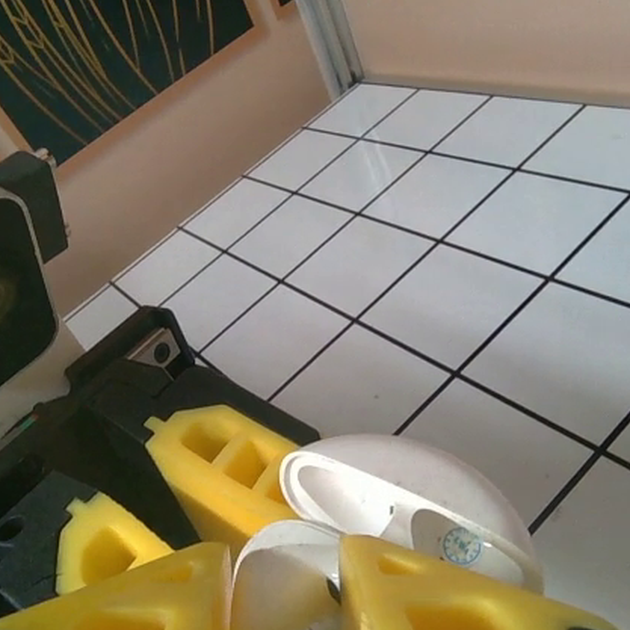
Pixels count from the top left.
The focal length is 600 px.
**Which way, left or right, would the lid near x=437, y=488 travel in the picture if someone kicked it straight away from the earbud near x=283, y=579?**
right

**If your gaze crosses the photo side to side and lands on the lid near x=437, y=488 later than the earbud near x=283, y=579, which edge is it heading toward, left or right?**
right

